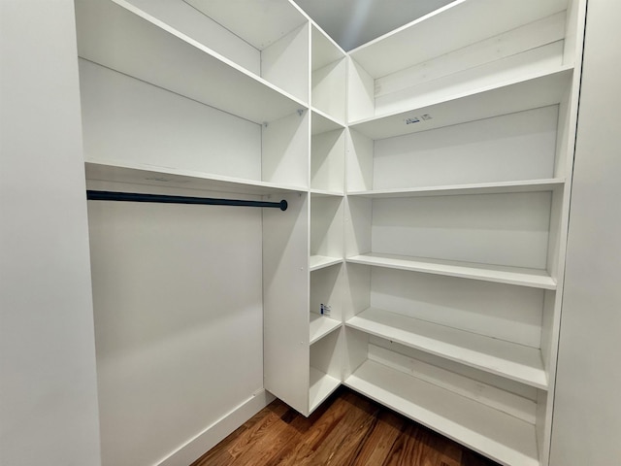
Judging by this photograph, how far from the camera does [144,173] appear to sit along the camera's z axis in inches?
30.7

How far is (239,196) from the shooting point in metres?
1.38

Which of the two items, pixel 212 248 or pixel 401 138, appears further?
pixel 401 138

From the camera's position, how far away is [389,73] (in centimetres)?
165

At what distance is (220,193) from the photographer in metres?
1.29

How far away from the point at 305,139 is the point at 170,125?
2.07 feet

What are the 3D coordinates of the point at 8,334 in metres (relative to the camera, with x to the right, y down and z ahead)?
(-0.59, 0.20, 0.47)

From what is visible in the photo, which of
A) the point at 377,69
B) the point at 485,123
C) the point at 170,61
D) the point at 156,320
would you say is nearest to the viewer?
the point at 170,61

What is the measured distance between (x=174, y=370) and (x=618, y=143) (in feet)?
5.85

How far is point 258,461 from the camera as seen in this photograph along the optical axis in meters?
1.25

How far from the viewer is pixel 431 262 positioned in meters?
1.43

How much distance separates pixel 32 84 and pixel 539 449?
7.06 feet

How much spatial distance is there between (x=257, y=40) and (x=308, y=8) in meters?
0.40

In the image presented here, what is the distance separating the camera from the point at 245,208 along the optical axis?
142cm

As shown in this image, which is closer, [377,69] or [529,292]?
[529,292]

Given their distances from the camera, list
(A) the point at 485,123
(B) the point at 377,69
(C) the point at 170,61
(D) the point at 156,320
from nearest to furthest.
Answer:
(C) the point at 170,61 < (D) the point at 156,320 < (A) the point at 485,123 < (B) the point at 377,69

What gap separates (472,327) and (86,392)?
1744 millimetres

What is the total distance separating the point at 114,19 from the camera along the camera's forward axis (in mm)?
683

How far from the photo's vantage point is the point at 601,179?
0.68 m

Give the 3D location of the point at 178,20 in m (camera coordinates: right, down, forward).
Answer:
(-0.58, -0.93, 1.05)

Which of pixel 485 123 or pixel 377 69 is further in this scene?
pixel 377 69

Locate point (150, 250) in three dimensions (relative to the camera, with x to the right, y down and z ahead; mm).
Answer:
(-701, 79, 1051)

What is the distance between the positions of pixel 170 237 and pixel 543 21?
207 cm
